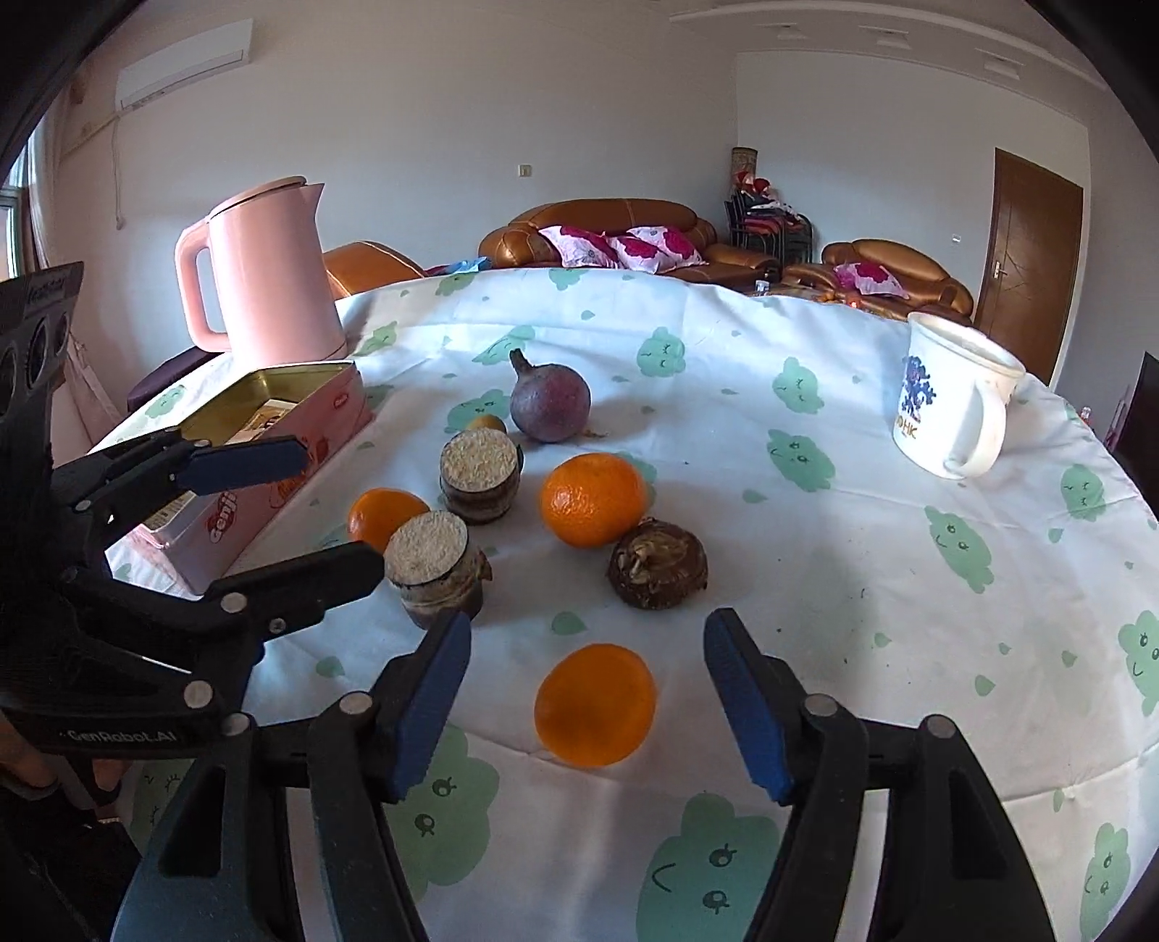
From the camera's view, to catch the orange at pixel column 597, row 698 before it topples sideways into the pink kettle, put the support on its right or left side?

left

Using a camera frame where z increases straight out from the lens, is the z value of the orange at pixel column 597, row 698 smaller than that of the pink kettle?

yes

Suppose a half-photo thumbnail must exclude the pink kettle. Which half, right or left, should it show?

right

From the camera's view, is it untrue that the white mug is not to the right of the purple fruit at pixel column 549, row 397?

yes

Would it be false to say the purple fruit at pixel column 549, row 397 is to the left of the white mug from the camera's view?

no

